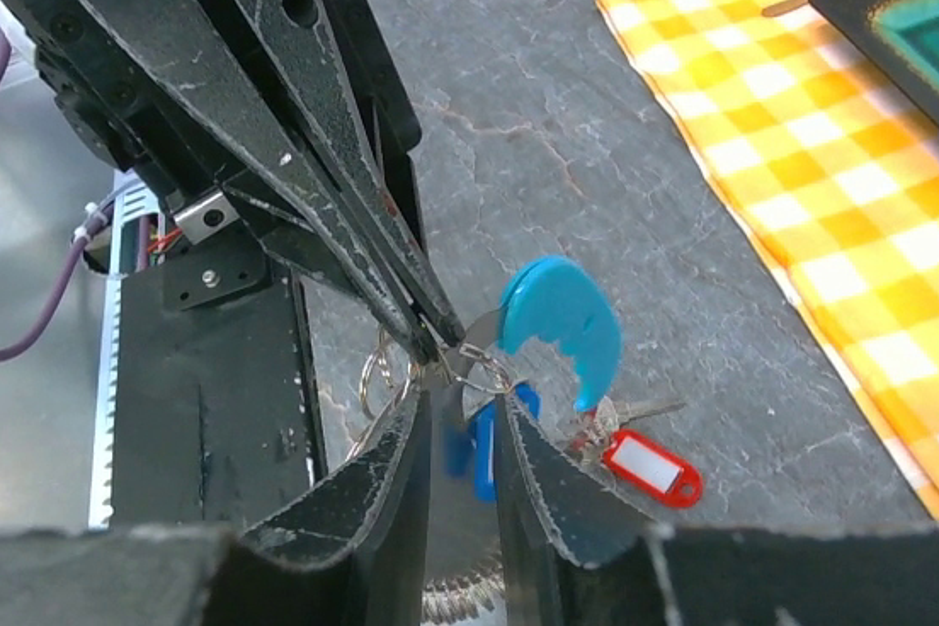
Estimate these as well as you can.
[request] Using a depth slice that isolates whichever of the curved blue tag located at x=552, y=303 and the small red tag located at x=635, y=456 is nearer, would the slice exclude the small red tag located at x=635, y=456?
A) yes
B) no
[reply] A)
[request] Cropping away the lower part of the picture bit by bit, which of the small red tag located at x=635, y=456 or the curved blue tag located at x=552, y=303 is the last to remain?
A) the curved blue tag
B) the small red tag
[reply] A)
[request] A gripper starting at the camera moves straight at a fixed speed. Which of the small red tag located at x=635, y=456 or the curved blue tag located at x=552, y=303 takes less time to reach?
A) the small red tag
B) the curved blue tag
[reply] B)
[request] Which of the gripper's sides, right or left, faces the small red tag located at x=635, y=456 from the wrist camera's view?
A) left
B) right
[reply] B)
